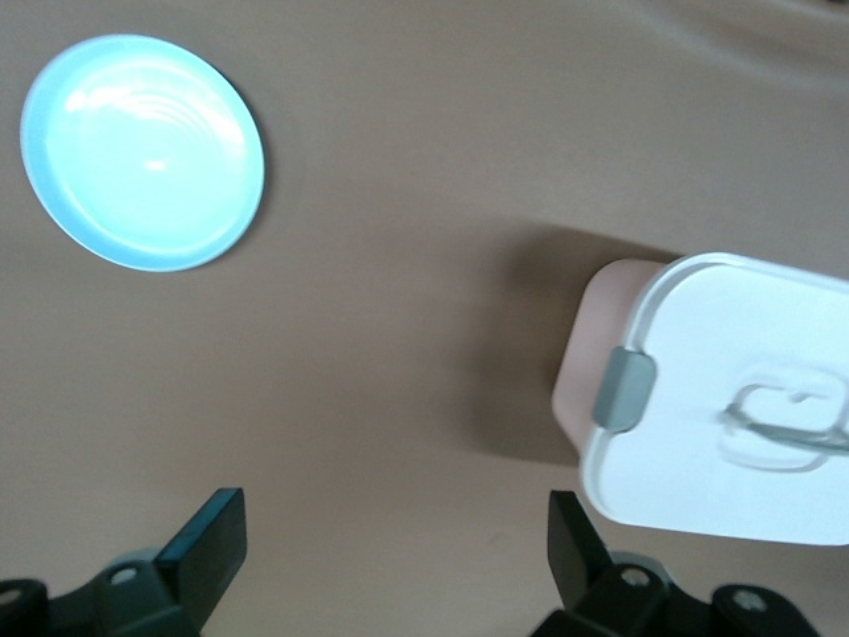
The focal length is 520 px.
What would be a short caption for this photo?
Tableware in view of a gripper
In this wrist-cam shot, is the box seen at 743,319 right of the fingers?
Yep.
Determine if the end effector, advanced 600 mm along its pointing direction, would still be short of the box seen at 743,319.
Nope.
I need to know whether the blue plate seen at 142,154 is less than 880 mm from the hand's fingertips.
Yep.
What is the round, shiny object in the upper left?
A plate
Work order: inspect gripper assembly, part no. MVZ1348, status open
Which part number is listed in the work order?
MVZ1348
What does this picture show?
A light blue plate and a pale pink lunch box with a white lid sit on a plain brownish-grey surface, with black gripper fingers at the bottom edge.
